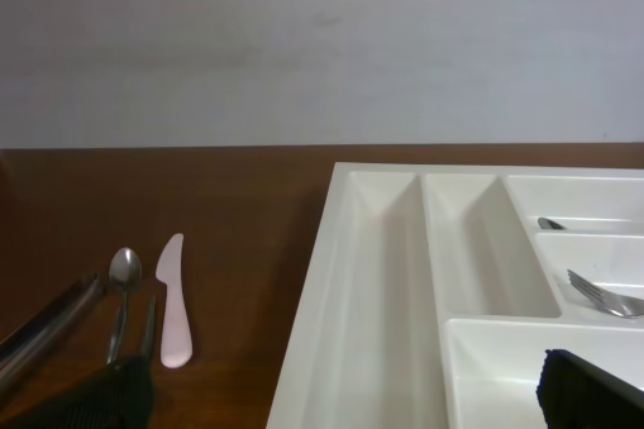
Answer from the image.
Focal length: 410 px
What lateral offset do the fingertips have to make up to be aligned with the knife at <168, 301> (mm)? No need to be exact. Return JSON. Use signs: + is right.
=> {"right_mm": -151}
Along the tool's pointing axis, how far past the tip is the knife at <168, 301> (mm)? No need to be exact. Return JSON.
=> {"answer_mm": 209}
